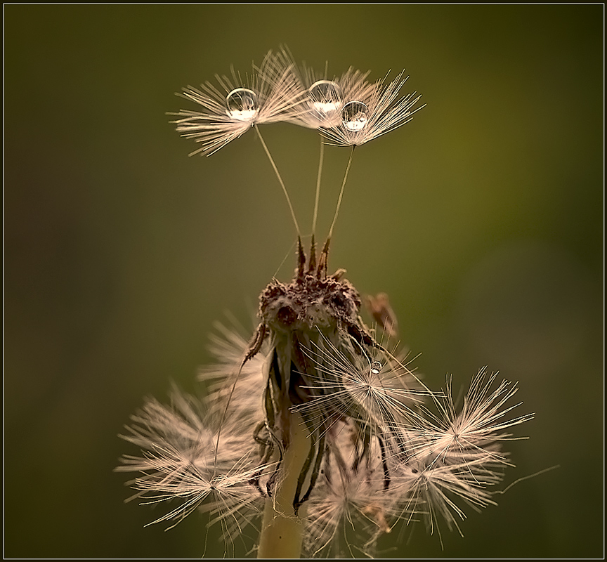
Prompt: Looking at this picture, how long is the spiky brown receptacle at [291, 360]? I need it in inches. Tell me briefly.
Response: Roughly 0.9 inches.

Prompt: What gripper opening do I need for the spiky brown receptacle at [291, 360]? I need it in inches. Tell me briefly.
Response: I'd estimate 0.4 inches.

